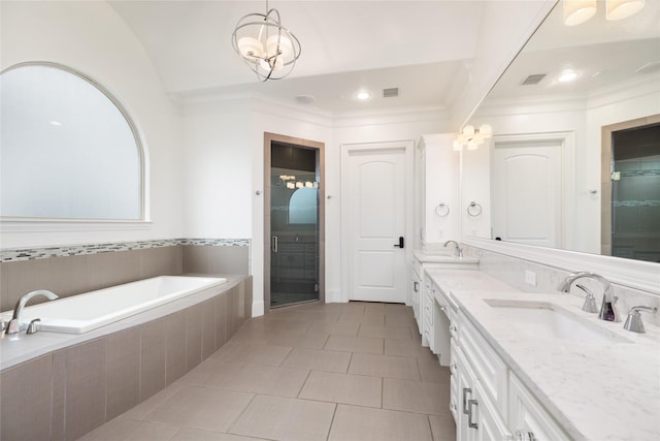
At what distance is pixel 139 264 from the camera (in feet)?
10.3

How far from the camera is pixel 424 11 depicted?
104 inches

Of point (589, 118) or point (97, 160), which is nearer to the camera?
point (589, 118)

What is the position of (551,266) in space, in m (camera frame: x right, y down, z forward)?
(1.20, 0.25, 1.51)

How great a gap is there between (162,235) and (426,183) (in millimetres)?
3366

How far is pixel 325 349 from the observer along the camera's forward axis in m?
2.67

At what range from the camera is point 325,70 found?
10.1 ft

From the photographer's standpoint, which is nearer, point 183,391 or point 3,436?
point 3,436

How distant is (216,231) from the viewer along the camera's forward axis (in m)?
3.74

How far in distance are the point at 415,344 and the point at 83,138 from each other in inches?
149

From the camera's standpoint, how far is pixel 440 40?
2770mm

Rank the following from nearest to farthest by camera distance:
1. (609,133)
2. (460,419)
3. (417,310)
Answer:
1. (609,133)
2. (460,419)
3. (417,310)

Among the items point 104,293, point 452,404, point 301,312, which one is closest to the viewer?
point 452,404

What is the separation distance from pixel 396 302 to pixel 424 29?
11.3ft

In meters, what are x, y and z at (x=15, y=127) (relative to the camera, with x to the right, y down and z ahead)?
(-2.41, -0.71, 2.14)

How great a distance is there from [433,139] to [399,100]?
820 millimetres

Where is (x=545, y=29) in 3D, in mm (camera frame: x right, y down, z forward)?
(1215, -1078, 1572)

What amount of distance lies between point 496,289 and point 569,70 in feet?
4.20

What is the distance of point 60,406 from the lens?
1452 millimetres

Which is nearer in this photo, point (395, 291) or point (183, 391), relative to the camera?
point (183, 391)

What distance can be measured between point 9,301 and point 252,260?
6.82ft

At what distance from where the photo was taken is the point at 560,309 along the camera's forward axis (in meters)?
1.21

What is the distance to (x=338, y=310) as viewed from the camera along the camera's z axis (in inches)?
152
